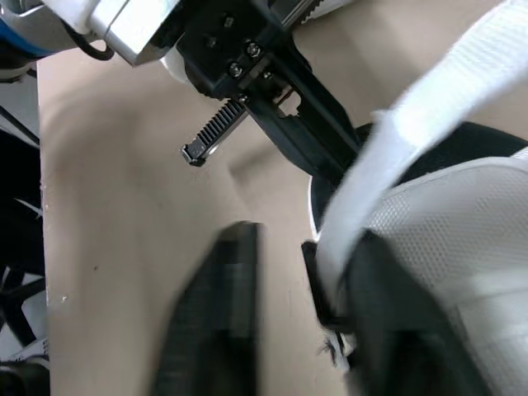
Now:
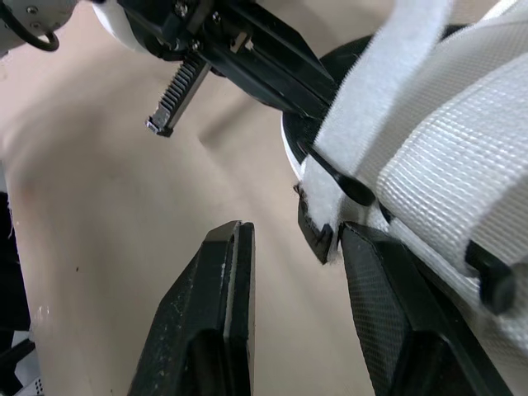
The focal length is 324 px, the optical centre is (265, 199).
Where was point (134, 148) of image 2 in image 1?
[166, 160]
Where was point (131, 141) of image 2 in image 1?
[164, 152]
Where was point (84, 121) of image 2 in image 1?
[122, 119]
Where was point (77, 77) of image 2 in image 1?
[122, 70]
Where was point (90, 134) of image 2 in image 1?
[125, 134]
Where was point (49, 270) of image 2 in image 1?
[70, 260]
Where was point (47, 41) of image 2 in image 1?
[102, 50]
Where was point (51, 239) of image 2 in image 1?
[75, 231]
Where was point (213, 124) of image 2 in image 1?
[244, 157]
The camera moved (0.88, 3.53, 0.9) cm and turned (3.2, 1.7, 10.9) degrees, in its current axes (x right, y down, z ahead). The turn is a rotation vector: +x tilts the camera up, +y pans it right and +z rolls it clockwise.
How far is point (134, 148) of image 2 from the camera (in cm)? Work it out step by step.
Same point in image 1: (166, 160)
Lens distortion: small
With the camera's turn undone = (166, 160) rotated by (-3.2, -1.7, -10.9) degrees = (152, 198)
Disparity in y = 198 - 148 = 50 px
Pixels from centre = 198 - 199 = -1 px
Depth = (focal length * move down - pixels from centre * move ahead) / disparity = (324 * 3.53 - (-1) * 0.9) / 50 = (1143.72 - (-0.9)) / 50 = 1144.62 / 50 = 22.9 cm
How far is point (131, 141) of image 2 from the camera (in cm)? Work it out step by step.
Same point in image 1: (164, 152)
Lens distortion: small
With the camera's turn undone = (164, 152) rotated by (-3.2, -1.7, -10.9) degrees = (149, 191)
Disparity in y = 191 - 141 = 50 px
Pixels from centre = 191 - 199 = -8 px
Depth = (focal length * move down - pixels from centre * move ahead) / disparity = (324 * 3.53 - (-8) * 0.9) / 50 = (1143.72 - (-7.2)) / 50 = 1150.92 / 50 = 23.0 cm
